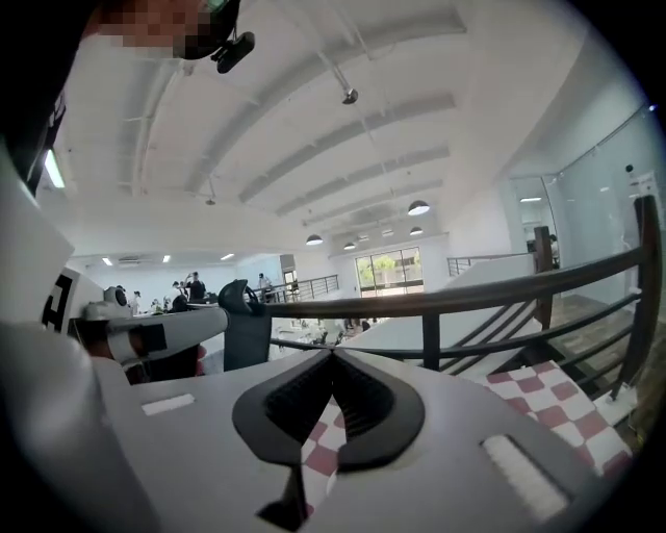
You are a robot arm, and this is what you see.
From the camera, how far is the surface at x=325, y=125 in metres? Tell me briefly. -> 2.19 m from the camera.
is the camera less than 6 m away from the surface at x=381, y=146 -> yes
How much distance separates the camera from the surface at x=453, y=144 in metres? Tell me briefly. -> Somewhere near 2.42 m.
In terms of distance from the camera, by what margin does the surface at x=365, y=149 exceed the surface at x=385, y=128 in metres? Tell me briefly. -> I'd say 0.61 m.
